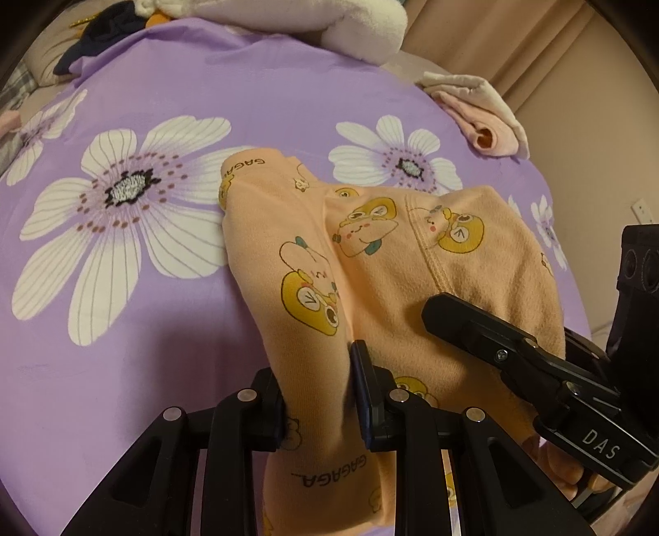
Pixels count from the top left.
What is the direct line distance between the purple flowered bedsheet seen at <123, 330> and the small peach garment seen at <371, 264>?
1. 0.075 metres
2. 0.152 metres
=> 2
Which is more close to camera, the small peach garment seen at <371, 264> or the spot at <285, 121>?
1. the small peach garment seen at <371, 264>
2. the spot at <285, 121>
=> 1
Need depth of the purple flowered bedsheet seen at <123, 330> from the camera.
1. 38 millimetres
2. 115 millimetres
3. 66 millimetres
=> 2
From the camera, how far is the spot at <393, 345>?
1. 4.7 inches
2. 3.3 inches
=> 1
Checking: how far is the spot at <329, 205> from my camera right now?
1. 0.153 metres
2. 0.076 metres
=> 1
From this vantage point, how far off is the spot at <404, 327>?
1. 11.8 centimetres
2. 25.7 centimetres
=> 1
